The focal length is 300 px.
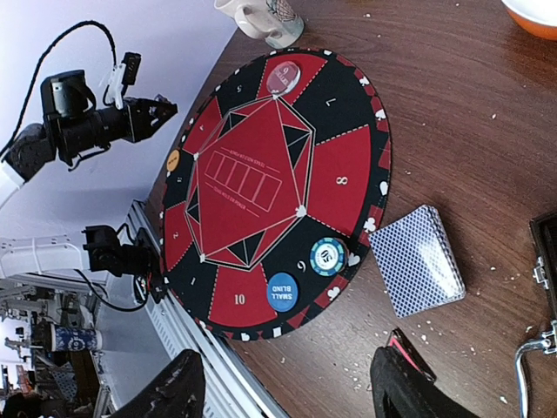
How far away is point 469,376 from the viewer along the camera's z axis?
20.1 centimetres

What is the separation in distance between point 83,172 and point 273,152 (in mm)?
508

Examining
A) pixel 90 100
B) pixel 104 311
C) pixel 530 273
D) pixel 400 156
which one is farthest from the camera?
pixel 104 311

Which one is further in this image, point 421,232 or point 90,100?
point 90,100

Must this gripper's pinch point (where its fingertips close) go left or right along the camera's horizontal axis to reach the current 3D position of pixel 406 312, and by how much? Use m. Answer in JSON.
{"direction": "right", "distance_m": 0.108}

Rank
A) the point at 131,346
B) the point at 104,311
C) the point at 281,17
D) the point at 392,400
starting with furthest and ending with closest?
the point at 104,311
the point at 131,346
the point at 281,17
the point at 392,400

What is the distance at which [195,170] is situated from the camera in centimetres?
54.3

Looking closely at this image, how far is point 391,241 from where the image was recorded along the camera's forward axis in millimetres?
262

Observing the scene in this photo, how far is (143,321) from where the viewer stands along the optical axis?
0.56 metres

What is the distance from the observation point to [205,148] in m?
0.54

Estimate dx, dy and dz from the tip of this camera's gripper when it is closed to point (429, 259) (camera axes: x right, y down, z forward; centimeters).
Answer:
(12.6, -0.8, 14.1)

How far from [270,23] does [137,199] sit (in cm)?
56.6

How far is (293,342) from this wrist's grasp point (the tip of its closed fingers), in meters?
0.26

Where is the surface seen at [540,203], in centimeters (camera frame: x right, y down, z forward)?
(23.2, -0.3, 19.7)

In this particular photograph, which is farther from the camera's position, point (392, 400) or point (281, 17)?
point (281, 17)

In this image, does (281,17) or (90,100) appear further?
(281,17)

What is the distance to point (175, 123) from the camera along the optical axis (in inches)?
27.11

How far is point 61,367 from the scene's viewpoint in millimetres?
2137

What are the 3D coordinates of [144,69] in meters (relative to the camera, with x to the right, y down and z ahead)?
(-0.322, -0.320, 0.589)

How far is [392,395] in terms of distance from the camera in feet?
0.25

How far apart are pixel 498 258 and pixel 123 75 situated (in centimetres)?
53.0

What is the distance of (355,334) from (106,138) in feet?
1.43

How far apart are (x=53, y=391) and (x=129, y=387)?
2.85m

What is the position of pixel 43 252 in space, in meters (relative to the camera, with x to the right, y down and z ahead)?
(-0.425, 0.083, 0.403)

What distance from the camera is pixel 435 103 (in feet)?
0.93

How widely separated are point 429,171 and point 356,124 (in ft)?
0.36

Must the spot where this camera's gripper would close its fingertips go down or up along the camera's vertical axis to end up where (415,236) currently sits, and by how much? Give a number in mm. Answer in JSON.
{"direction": "up", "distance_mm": 28}
